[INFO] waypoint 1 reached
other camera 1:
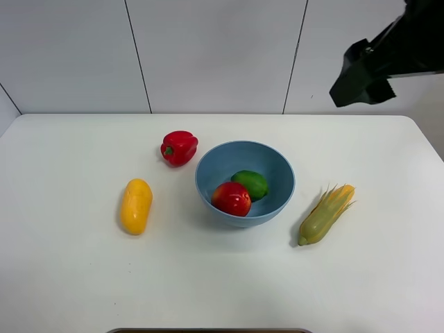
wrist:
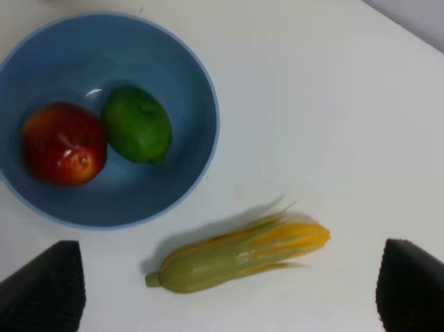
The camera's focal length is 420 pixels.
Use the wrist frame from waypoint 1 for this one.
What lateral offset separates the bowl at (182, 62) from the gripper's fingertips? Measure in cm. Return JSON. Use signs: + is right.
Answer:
{"right_cm": -3.2}
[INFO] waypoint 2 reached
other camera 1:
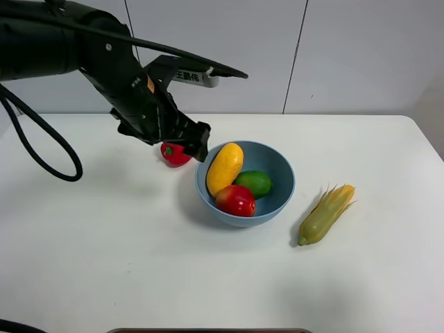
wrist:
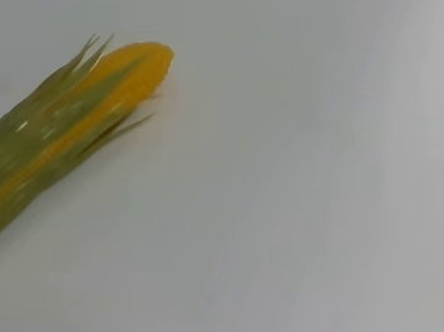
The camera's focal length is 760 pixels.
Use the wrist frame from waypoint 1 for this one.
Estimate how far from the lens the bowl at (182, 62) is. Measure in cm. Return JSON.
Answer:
{"estimate_cm": 40.6}
